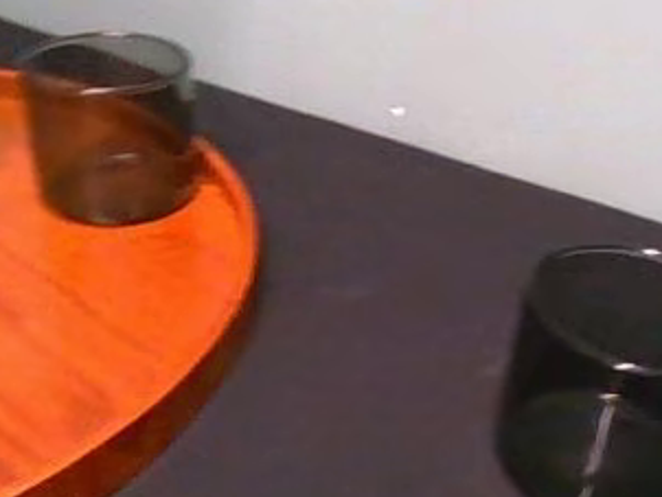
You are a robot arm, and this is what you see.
the spot at pixel (573, 305) distance from viewpoint (metres): 0.270
the spot at pixel (498, 467) camera range (metres): 0.261
far object the spot at pixel (250, 244) vs the spot at pixel (533, 154): spot at pixel (533, 154)
line length the spot at pixel (250, 244) to the spot at pixel (354, 292) (metres): 0.044
distance camera to the spot at pixel (415, 274) (metres): 0.354
the spot at pixel (354, 292) vs the spot at pixel (516, 182) closest: spot at pixel (354, 292)
